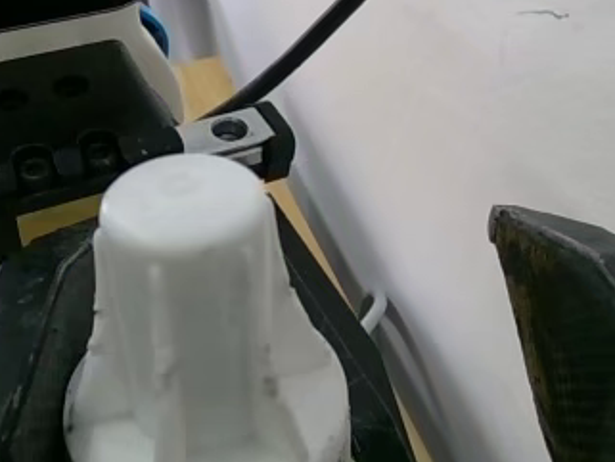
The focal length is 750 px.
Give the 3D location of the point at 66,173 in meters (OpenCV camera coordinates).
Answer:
(-0.037, -0.009, 0.112)

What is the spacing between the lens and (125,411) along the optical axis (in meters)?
0.07

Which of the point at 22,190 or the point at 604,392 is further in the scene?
the point at 22,190

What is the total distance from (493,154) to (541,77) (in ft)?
0.15

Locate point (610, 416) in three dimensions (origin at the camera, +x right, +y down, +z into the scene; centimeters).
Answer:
(3.0, 1.8, 7.8)

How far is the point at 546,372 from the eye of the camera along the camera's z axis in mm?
93

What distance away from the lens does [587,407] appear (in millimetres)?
83

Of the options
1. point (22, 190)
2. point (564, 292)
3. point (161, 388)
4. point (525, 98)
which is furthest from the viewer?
point (525, 98)

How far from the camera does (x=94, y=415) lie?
6.7 cm

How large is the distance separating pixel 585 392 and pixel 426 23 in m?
0.24

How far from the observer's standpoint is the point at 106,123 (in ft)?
0.39

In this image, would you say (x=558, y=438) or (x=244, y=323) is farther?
(x=558, y=438)

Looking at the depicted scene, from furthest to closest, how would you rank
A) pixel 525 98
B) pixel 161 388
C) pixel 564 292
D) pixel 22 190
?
pixel 525 98 → pixel 22 190 → pixel 564 292 → pixel 161 388

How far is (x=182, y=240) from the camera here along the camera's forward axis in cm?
6.0

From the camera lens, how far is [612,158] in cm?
21.7

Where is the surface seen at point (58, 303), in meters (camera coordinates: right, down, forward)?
(-0.025, 0.007, 0.074)

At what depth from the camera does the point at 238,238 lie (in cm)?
6.1

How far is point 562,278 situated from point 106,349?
0.05m

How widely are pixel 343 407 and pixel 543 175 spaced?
0.647 feet

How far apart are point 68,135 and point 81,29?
0.02 metres

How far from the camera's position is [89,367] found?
72 millimetres
